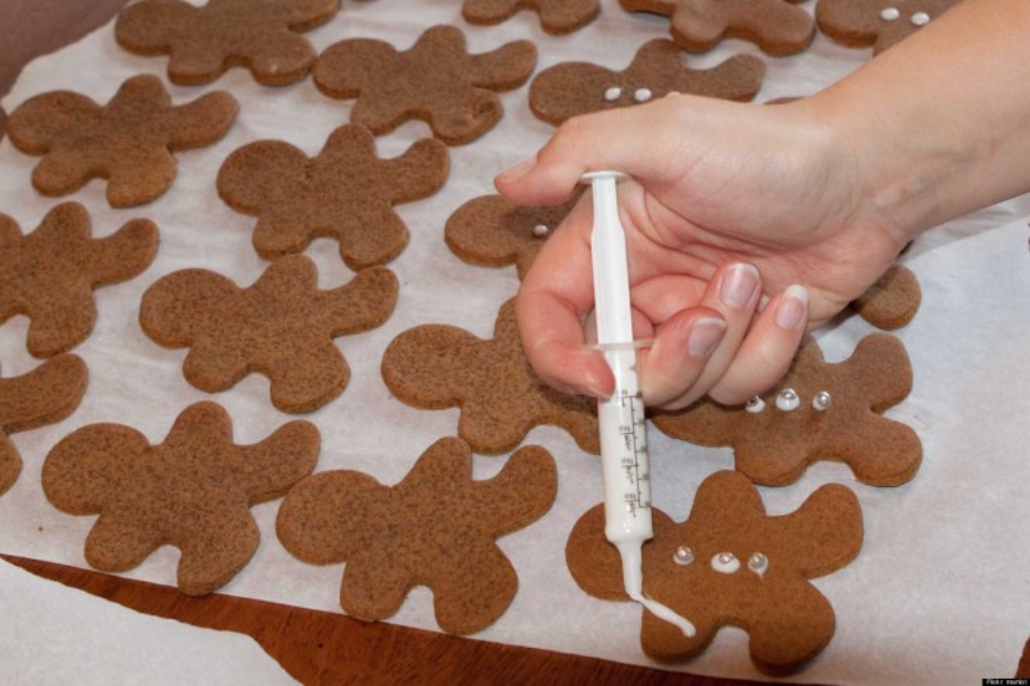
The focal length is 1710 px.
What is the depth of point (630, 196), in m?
0.56
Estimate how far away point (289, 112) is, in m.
0.69
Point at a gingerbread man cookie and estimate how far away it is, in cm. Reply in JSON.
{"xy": [733, 571], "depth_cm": 52.0}
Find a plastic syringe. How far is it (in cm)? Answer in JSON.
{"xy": [624, 396], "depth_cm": 50.6}
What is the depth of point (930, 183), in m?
0.54
